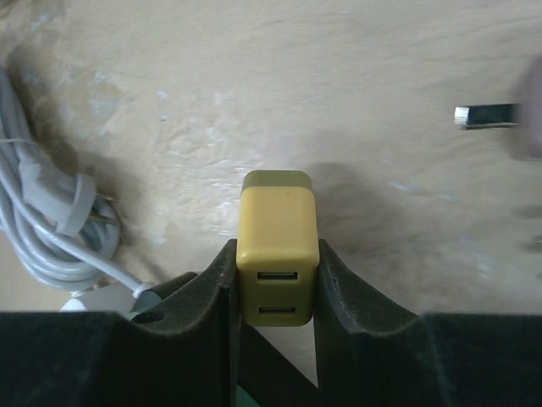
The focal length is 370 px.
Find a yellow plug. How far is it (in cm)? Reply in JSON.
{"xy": [277, 243], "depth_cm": 11.1}
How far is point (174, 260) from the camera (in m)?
0.204
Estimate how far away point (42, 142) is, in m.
0.245
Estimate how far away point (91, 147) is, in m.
0.225
